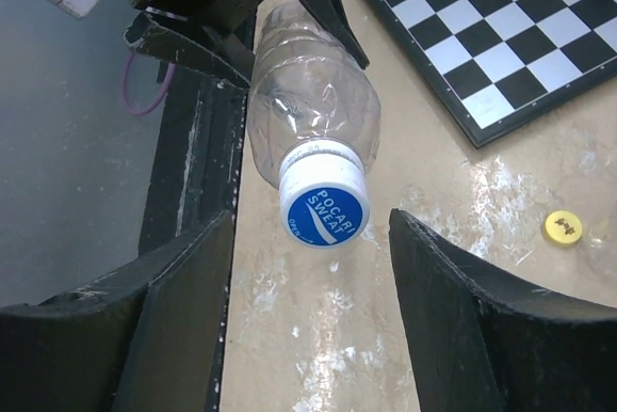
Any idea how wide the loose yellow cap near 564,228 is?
about 3.0 cm

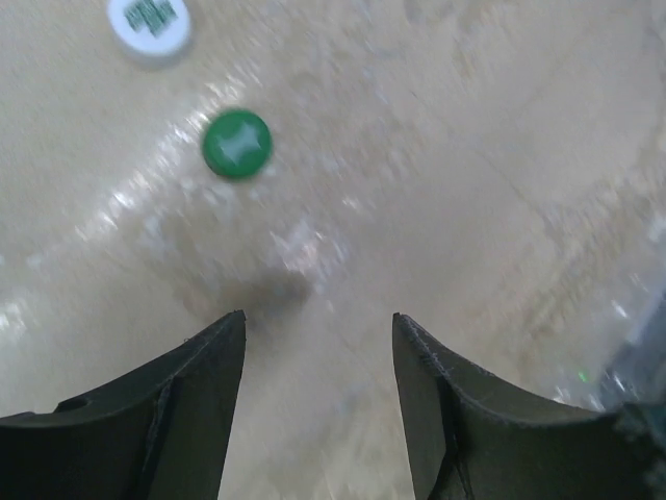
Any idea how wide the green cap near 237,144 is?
about 3.0 cm

